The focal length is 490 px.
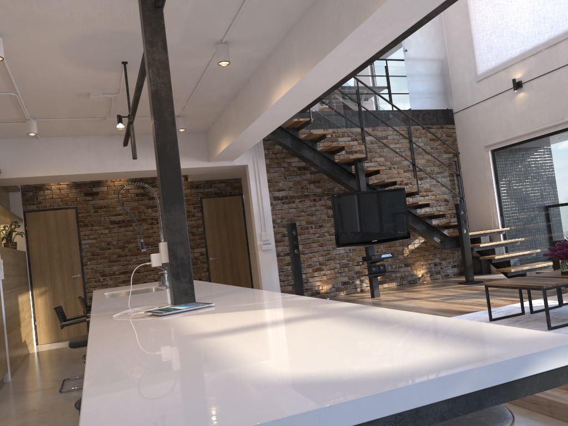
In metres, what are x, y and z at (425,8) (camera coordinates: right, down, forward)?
(0.84, -1.27, 2.94)

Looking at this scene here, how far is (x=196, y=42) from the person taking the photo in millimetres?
4088

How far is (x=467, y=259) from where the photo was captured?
7.29m

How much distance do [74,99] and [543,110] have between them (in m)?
6.26

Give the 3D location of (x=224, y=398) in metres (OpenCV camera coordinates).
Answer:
(-0.09, 0.27, 0.75)

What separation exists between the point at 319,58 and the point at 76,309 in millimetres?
6212

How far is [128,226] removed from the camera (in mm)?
8352

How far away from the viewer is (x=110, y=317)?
6.82 feet

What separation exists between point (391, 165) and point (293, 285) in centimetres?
267

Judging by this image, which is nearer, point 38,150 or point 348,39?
point 348,39

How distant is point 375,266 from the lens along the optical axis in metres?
6.93

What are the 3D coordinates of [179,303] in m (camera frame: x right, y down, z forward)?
(-0.48, 0.38, 2.26)

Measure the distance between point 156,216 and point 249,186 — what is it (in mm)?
2079

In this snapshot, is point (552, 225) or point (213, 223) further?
point (213, 223)

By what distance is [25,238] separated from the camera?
7747 mm

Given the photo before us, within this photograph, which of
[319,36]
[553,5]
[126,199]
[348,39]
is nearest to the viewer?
[348,39]

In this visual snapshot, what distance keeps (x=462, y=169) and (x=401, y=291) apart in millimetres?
2783

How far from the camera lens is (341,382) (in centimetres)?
76

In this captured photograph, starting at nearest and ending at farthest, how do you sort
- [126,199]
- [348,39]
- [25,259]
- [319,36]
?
[348,39] → [319,36] → [25,259] → [126,199]

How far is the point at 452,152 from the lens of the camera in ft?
28.7

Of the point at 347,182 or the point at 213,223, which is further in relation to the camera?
the point at 213,223

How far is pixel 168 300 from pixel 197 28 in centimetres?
231

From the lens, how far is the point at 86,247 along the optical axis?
26.5ft
